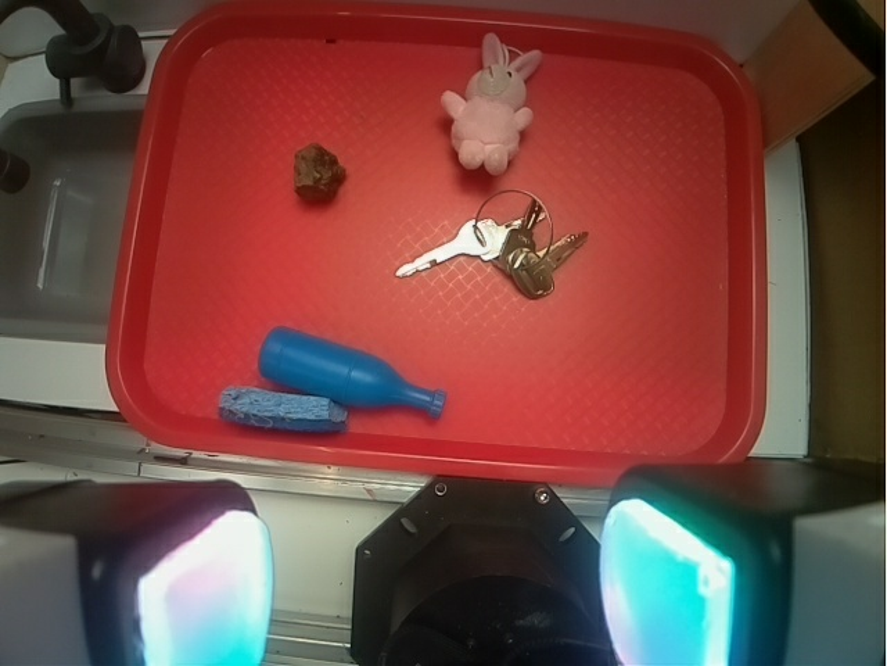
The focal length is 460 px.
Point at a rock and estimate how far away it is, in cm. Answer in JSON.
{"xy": [319, 172], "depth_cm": 27.5}
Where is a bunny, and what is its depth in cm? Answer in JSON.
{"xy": [489, 115], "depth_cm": 27.7}
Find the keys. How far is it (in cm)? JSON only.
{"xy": [512, 247], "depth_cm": 29.4}
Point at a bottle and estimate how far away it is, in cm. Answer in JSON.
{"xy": [347, 373], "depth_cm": 26.8}
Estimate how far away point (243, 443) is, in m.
0.281
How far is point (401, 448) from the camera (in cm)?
28.1
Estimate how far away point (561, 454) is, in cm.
28.3
